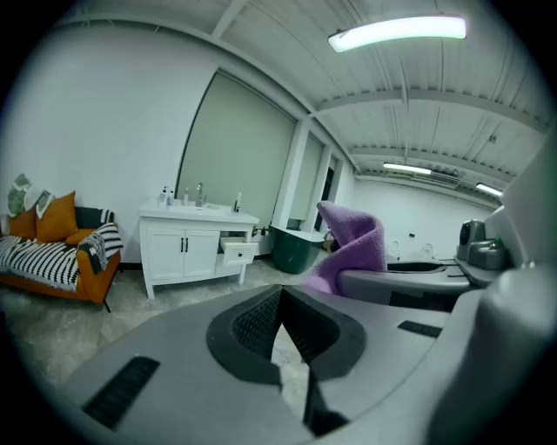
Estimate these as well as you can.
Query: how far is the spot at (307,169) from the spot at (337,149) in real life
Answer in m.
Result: 1.1 metres
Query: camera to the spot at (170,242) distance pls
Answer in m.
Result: 0.8 metres
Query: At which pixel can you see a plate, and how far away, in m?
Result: can't see any plate
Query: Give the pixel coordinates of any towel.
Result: (352,244)
